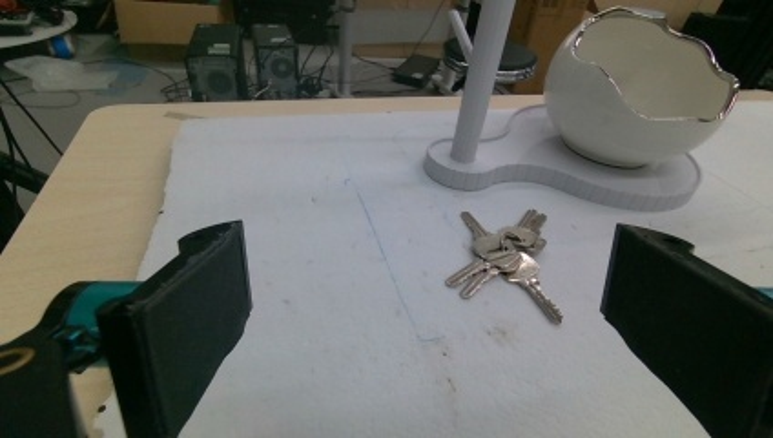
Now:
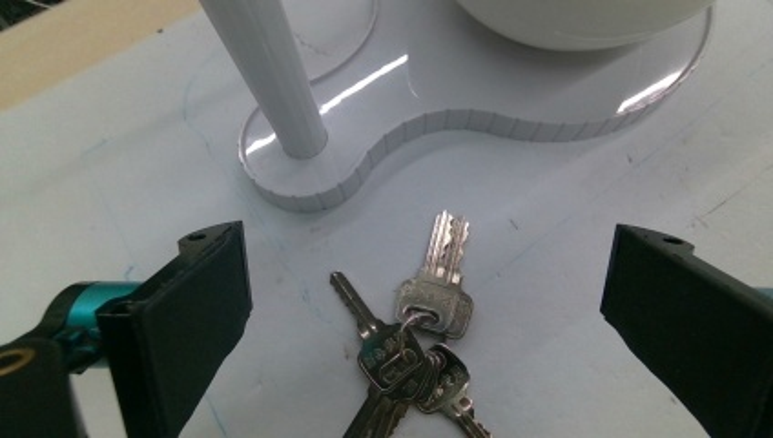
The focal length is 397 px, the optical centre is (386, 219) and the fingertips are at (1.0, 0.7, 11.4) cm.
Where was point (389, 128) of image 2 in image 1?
[509, 162]
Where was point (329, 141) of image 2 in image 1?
[475, 160]
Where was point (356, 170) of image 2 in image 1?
[489, 171]
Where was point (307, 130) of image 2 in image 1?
[469, 148]
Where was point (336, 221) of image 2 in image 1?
[469, 196]
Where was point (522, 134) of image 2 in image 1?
[583, 192]
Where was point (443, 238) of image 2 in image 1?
[531, 216]
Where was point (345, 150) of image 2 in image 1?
[484, 165]
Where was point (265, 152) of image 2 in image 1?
[441, 153]
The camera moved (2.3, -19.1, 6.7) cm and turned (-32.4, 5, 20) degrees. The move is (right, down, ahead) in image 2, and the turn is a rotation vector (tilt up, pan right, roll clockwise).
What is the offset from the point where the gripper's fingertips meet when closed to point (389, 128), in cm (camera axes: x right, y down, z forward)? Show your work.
In image 1: (509, 162)
Lens distortion: small
Without the rotation = (509, 162) rotated by (32.4, -5, -20) degrees = (423, -162)
Parallax in y = -162 − 128 = -290 px
Pixels from centre = -162 − 219 = -381 px
Depth = (focal length × move down − pixels from centre × move ahead) ÷ parallax = (397 × (-19.1) − (-381) × 6.7) ÷ (-290) = (-7582.7 − (-2552.7)) ÷ (-290) = -5030 ÷ (-290) = 17.3 cm
Right of the camera = (x − centre x) × depth ÷ focal length = (389 − 386) × 17.3 ÷ 397 = 0.1 cm
Down from the camera = (y − centre y) × depth ÷ focal length = (128 − 219) × 17.3 ÷ 397 = -4.0 cm
From the fingertips = (right, down, depth) − fingertips = (0.1, -4.0, 17.3) − (1.0, 0.7, 11.4) = (-0.9, -4.7, 5.9) cm
Between the fingers? no
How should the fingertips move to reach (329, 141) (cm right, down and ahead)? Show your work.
In image 1: (475, 160)
Lens distortion: small
Without the rotation = (475, 160) rotated by (32.4, -5, -20) degrees = (381, -149)
Parallax in y = -149 − 141 = -290 px
Pixels from centre = -149 − 219 = -368 px
Depth = (focal length × move down − pixels from centre × move ahead) ÷ parallax = (397 × (-19.1) − (-368) × 6.7) ÷ (-290) = (-7582.7 − (-2465.6)) ÷ (-290) = -5117.1 ÷ (-290) = 17.6 cm
Right of the camera = (x − centre x) × depth ÷ focal length = (329 − 386) × 17.6 ÷ 397 = -2.5 cm
Down from the camera = (y − centre y) × depth ÷ focal length = (141 − 219) × 17.6 ÷ 397 = -3.5 cm
From the fingertips = (right, down, depth) − fingertips = (-2.5, -3.5, 17.6) − (1.0, 0.7, 11.4) = (-3.5, -4.2, 6.2) cm
Between the fingers? no
